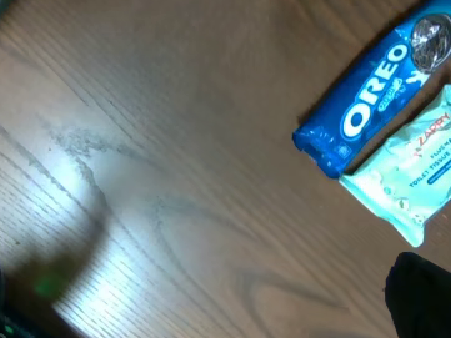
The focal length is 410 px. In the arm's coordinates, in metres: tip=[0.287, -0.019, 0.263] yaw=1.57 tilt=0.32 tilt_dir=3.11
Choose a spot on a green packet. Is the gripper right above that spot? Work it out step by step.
Green packet: at (447, 147)
Where the gripper would land: (186, 128)
Offset right in the picture ≈ 0.209 m
Offset up in the picture ≈ -0.008 m
Picture right, in the arm's axes = (cos(yaw), sin(yaw)) = (cos(1.57), sin(1.57)) = (0.001, 1.000)
Picture up, in the arm's axes = (-sin(yaw), cos(yaw)) = (-1.000, 0.001)
Move = offset right · picture right + offset up · picture up = 0.209 · (0.001, 1.000) + (-0.008) · (-1.000, 0.001) = (0.008, 0.209) m
Target = tip + move = (0.287, -0.019) + (0.008, 0.209) = (0.295, 0.190) m
Distance to move = √(0.008² + 0.209²) = 0.209 m
Lined up (within 0.02 m)? 0.209 ≥ 0.02, so no
